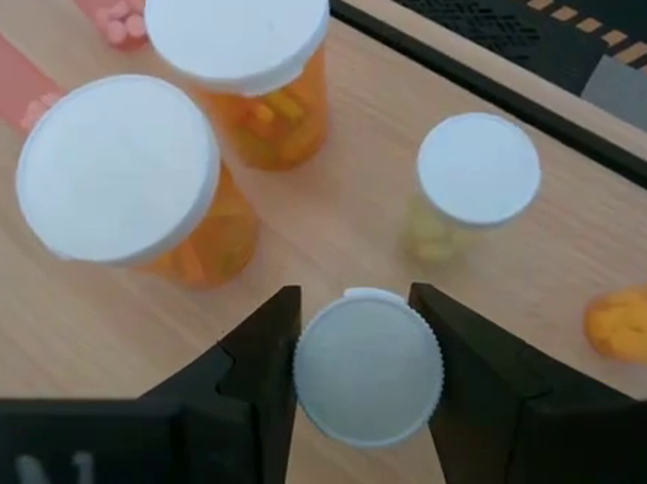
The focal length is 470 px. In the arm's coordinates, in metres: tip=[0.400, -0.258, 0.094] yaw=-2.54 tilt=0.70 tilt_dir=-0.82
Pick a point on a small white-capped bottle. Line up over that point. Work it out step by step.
Small white-capped bottle: pixel (365, 368)
Spot straight below the gripper: (357, 304)
Offset right in the picture ~ 0.002 m
Offset up in the picture ~ -0.015 m
Picture right, in the arm's axes = (cos(yaw), sin(yaw)) = (cos(-2.54), sin(-2.54)) = (-0.824, -0.566)
Picture up, in the arm's axes = (-sin(yaw), cos(yaw)) = (0.566, -0.824)
Move = offset right * picture right + offset up * picture up = 0.002 * (-0.824, -0.566) + (-0.015) * (0.566, -0.824) = (-0.010, 0.011) m
Goal = tip + move = (0.400, -0.258) + (-0.010, 0.011) = (0.390, -0.247) m
Length of the move = sqrt((-0.010)**2 + 0.011**2) = 0.015 m
Lined up before moving (within 0.02 m)? 0.015 < 0.02, so yes
